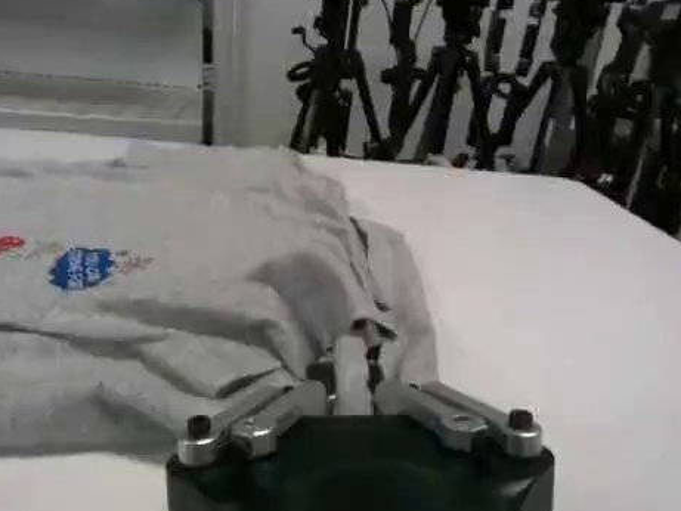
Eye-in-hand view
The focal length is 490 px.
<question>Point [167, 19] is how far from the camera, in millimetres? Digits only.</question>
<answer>1186</answer>
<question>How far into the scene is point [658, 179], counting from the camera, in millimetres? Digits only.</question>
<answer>1189</answer>
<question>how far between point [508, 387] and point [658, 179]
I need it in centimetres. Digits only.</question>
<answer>121.4</answer>
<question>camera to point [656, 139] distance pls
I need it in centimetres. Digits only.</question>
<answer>115.9</answer>
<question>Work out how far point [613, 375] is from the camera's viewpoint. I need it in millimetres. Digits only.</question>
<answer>235</answer>
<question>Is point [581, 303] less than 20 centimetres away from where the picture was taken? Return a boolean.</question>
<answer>False</answer>
